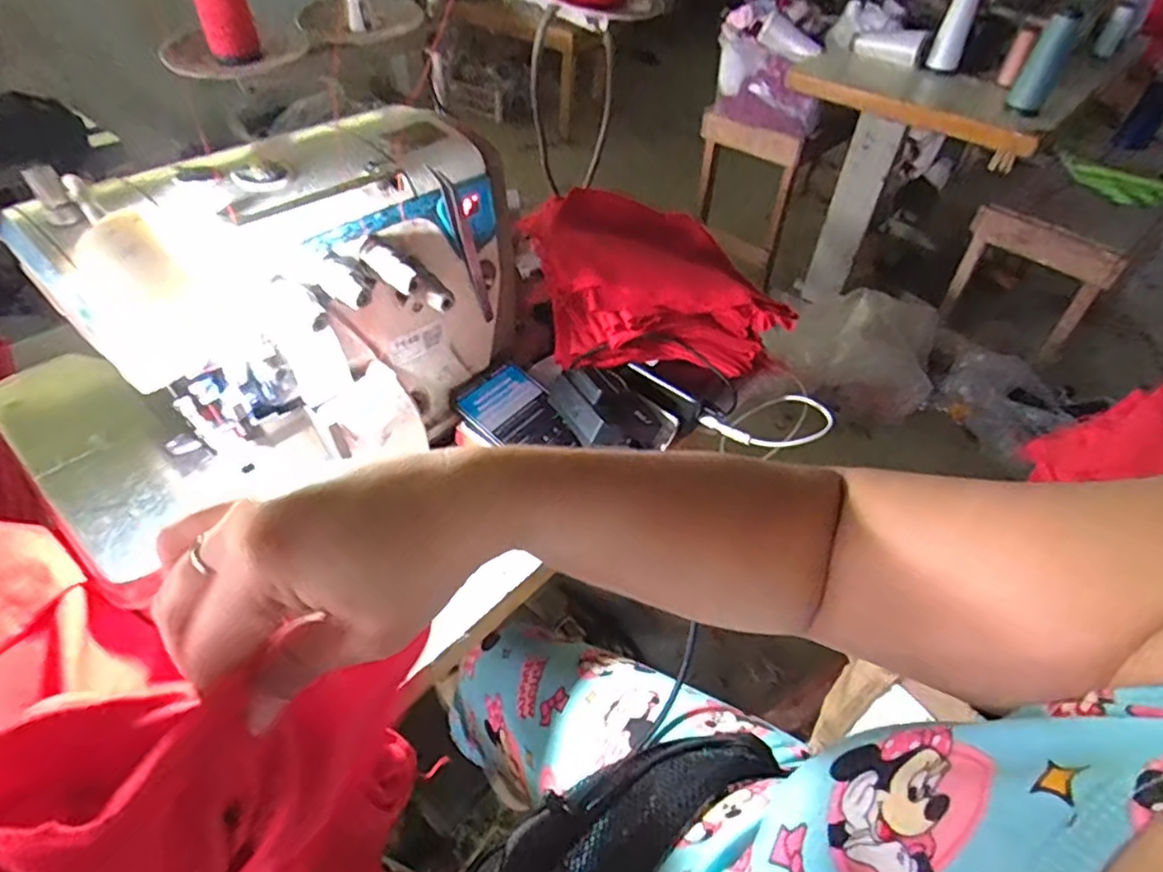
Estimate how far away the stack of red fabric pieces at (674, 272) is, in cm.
60.1
